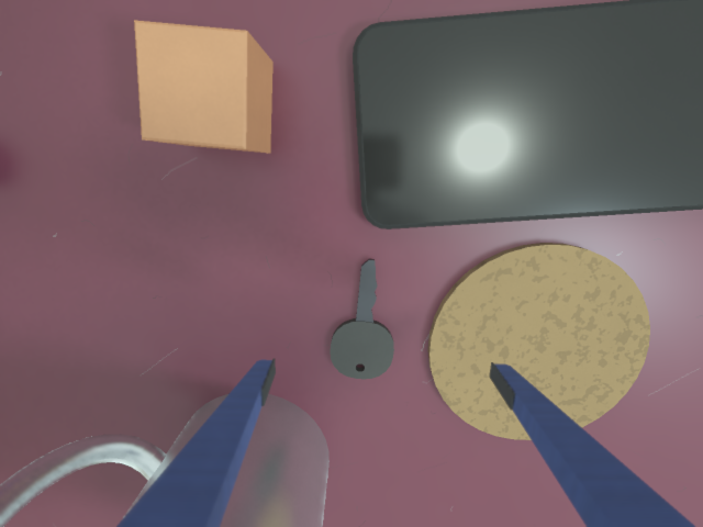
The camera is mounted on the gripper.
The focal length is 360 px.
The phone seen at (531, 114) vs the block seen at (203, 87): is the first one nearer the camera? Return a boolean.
false
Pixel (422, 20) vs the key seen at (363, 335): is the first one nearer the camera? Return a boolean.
true
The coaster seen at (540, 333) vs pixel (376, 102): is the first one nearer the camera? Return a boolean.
false
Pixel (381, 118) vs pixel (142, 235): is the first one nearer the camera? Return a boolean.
true
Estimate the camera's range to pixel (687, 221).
138 mm
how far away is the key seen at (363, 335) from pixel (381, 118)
85 mm
